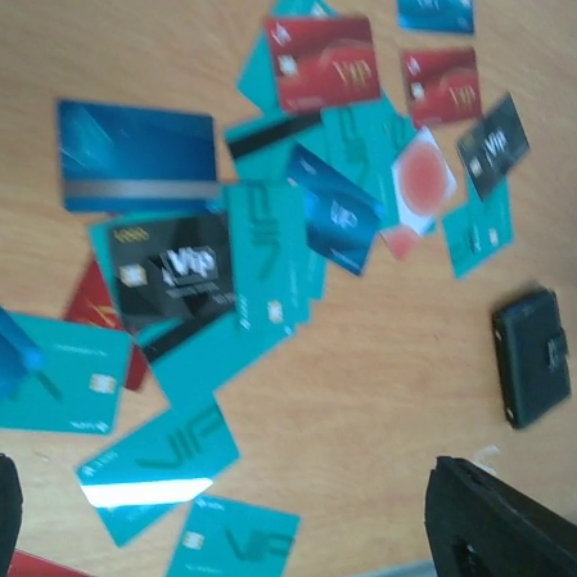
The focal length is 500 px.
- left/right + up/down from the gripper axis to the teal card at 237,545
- right 0.8 cm, down 19.1 cm
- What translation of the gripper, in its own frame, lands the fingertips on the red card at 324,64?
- right 6.0 cm, up 7.0 cm, forward 27.4 cm
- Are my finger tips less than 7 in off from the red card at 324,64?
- no
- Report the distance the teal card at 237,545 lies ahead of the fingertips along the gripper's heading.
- 13.8 cm
